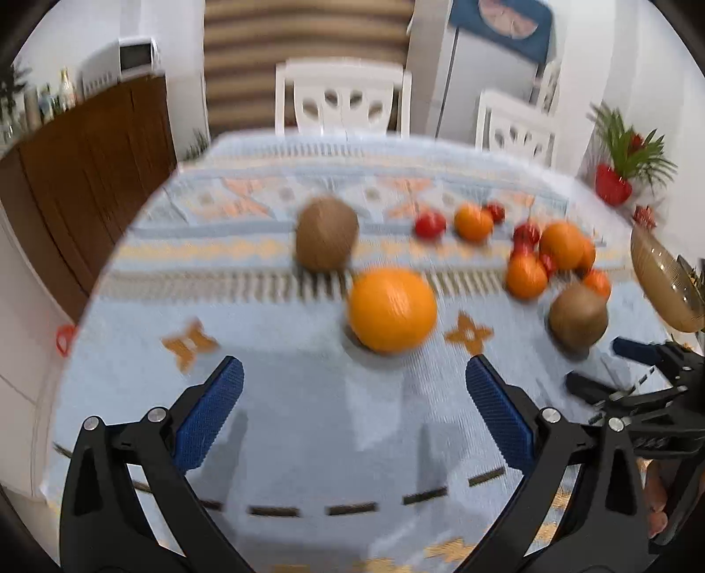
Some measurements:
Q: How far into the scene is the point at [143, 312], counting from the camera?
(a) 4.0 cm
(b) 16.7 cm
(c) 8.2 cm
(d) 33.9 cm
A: b
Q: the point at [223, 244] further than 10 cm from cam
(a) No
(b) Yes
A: b
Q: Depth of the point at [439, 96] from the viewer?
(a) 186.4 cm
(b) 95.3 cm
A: b
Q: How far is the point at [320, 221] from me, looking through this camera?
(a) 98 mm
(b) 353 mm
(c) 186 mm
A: c
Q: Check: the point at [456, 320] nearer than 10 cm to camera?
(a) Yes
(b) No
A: b
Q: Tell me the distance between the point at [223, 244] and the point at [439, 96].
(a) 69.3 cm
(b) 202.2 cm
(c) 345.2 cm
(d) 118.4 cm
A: d
